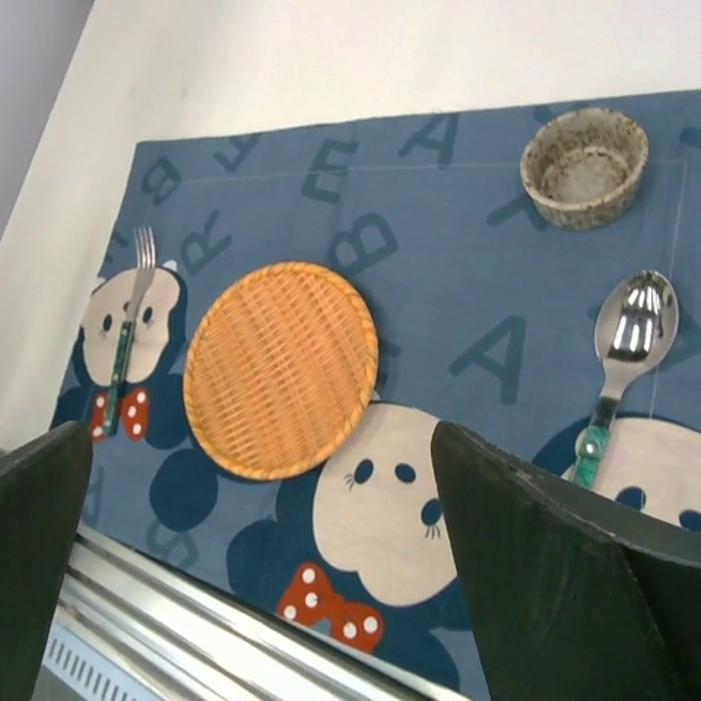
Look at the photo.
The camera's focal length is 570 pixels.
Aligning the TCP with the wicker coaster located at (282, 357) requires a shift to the right.
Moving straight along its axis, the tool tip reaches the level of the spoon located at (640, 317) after 6.0 inches.
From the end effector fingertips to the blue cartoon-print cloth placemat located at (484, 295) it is 12.1 inches.
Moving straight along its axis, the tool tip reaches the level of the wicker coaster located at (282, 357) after 8.8 inches.
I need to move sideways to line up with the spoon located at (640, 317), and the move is 8.7 inches to the right.
